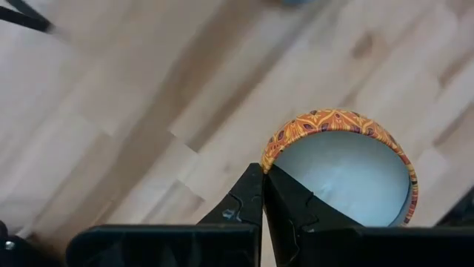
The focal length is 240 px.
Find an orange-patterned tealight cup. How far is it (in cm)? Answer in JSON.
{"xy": [348, 162], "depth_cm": 10.4}
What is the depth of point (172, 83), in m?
0.266
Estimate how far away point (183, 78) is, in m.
0.267
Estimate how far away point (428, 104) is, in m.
0.301
